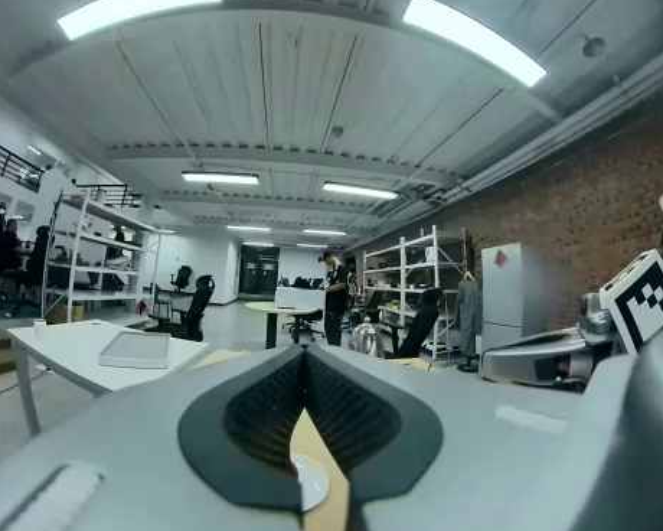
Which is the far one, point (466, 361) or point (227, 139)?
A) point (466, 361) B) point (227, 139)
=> A
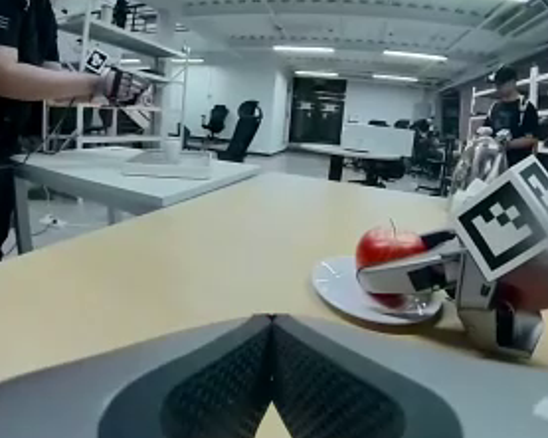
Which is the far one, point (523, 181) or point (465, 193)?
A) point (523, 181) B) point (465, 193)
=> B
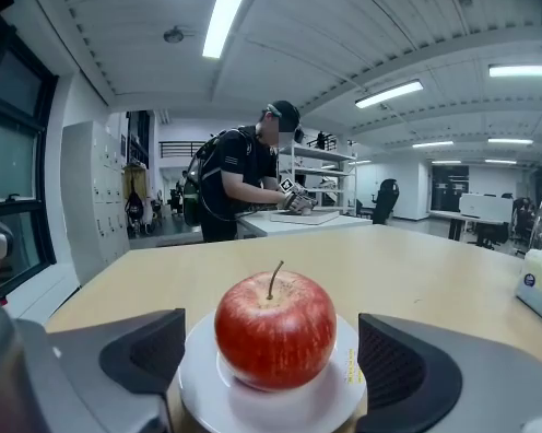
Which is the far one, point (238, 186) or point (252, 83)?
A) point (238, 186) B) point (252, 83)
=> B
